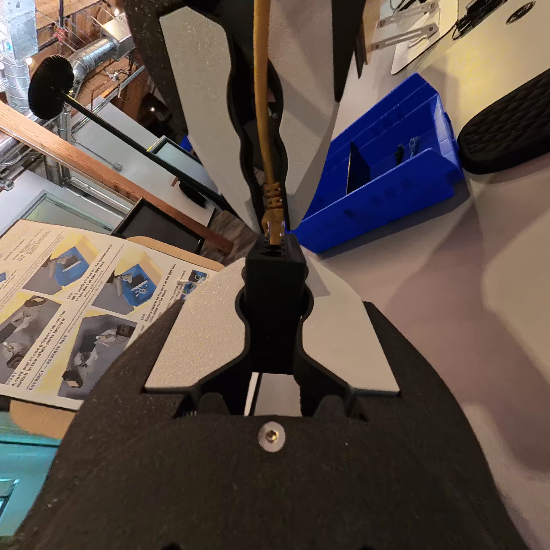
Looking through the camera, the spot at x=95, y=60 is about 325.2 cm away.
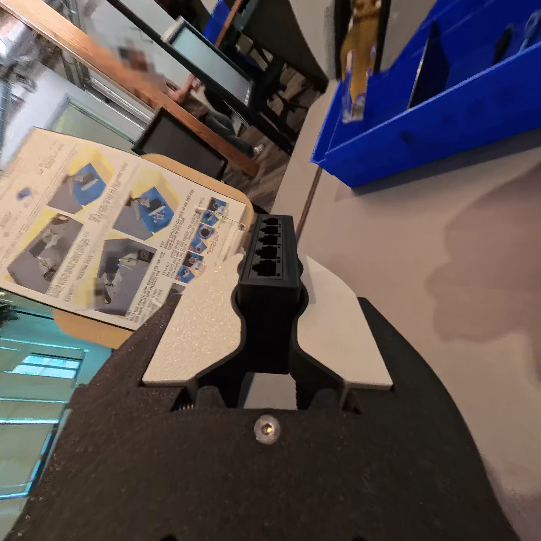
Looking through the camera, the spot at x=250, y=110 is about 82.8 cm away.
